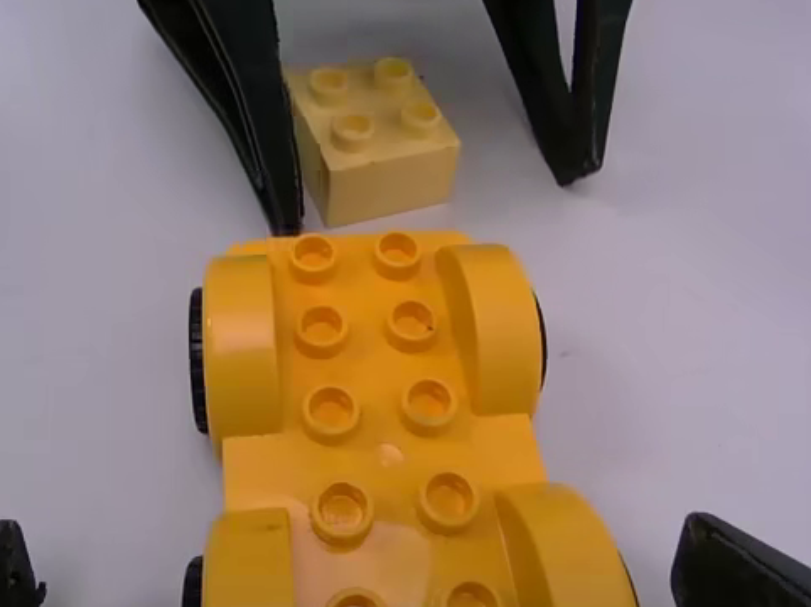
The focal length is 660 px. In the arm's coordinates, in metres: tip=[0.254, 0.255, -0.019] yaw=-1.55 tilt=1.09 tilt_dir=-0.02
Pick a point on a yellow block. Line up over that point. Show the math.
Yellow block: pixel (378, 149)
Where the gripper would land: (354, 555)
Gap right in the image: about 0.006 m
Gap up in the image: about 0.089 m
Image right, in the arm's axes = (cos(yaw), sin(yaw)) = (cos(-1.55), sin(-1.55)) = (0.021, -1.000)
Image up, in the arm's axes = (-sin(yaw), cos(yaw)) = (1.000, 0.021)
Move = gap right * image right + gap up * image up = 0.006 * (0.021, -1.000) + 0.089 * (1.000, 0.021) = (0.089, -0.004) m
New position = tip + move = (0.254, 0.255) + (0.089, -0.004) = (0.343, 0.251) m
Distance to move = sqrt(0.089^2 + (-0.004)^2) = 0.089 m
Lined up already (within 0.02 m)? 0.089 >= 0.02, so no
